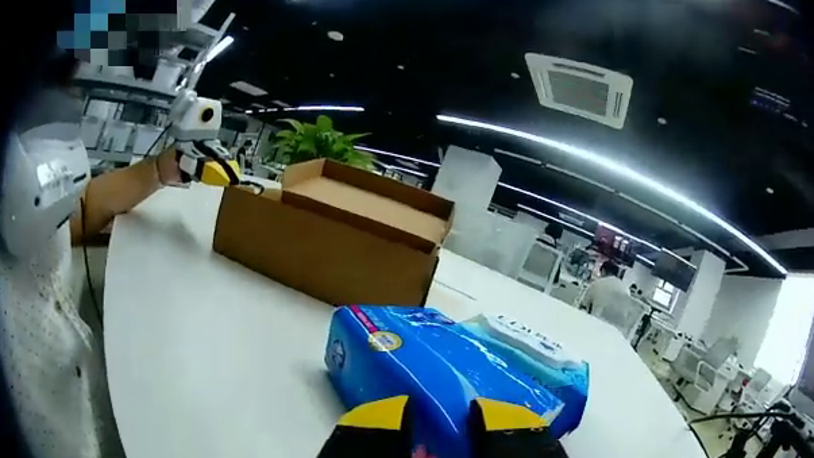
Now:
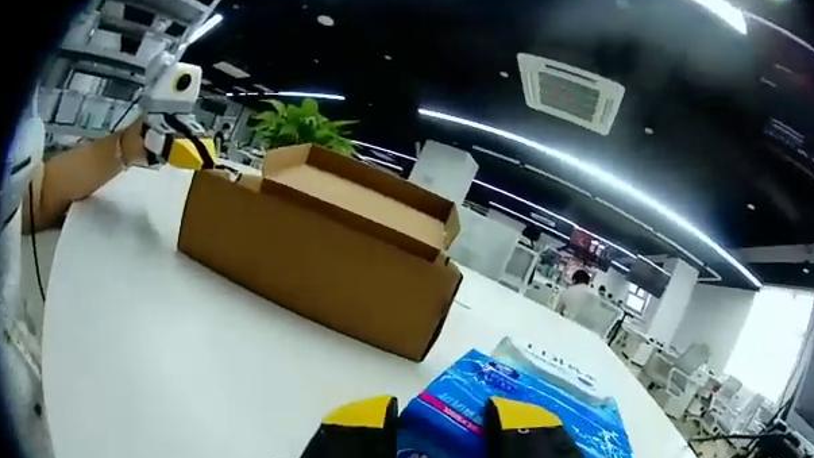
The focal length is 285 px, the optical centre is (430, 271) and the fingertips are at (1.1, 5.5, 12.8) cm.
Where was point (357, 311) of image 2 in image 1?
[357, 291]
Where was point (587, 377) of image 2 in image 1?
[553, 344]
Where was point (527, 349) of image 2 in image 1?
[496, 319]
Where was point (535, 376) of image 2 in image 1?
[495, 339]
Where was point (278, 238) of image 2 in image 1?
[295, 236]
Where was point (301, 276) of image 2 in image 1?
[314, 265]
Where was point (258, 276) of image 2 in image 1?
[281, 268]
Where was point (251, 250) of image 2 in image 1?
[274, 247]
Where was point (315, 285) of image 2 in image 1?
[325, 272]
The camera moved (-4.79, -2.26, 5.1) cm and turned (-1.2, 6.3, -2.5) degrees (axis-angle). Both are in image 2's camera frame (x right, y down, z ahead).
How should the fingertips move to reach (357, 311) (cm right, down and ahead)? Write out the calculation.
Match in image 1: (357, 291)
Lens distortion: small
With the camera's turn undone = (357, 291) rotated by (1.2, -6.3, 2.5) degrees = (322, 282)
Shift in x = 322 - 357 = -35 px
Pixels from centre = 322 - 430 = -108 px
Depth = (focal length · move right - pixels from centre · move ahead) / shift = (285 · (-4.79) - (-108) · 5.1) / (-35) = (-1365.15 - (-550.8)) / (-35) = -814.35 / (-35) = 23.3 cm
Right of the camera ≈ -6.3 cm
Down from the camera ≈ 3.4 cm
Offset = (right, down, depth) - fingertips = (-6.3, 3.4, 23.3) - (1.1, 5.5, 12.8) = (-7.4, -2.1, 10.5) cm
If I closed now, would that point be between the fingertips? no
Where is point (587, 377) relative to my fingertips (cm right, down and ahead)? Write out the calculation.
Match in image 1: (553, 344)
Lens distortion: too large to triangulate
Depth ≈ 21.2 cm
Right of the camera ≈ 13.9 cm
Down from the camera ≈ 9.4 cm
Offset = (right, down, depth) - fingertips = (13.9, 9.4, 21.2) - (1.1, 5.5, 12.8) = (12.8, 3.9, 8.4) cm
If I closed now, would that point be between the fingertips? no
